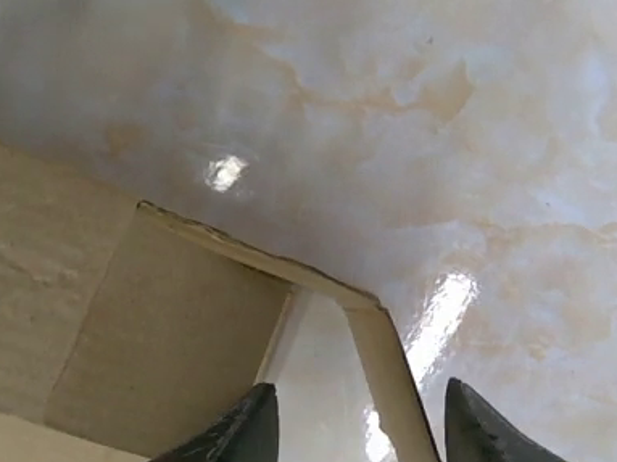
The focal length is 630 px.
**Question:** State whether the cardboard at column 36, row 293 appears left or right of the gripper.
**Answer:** left

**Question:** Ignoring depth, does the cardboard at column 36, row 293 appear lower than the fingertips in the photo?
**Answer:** no

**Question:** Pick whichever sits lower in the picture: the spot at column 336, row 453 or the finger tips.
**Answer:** the spot at column 336, row 453

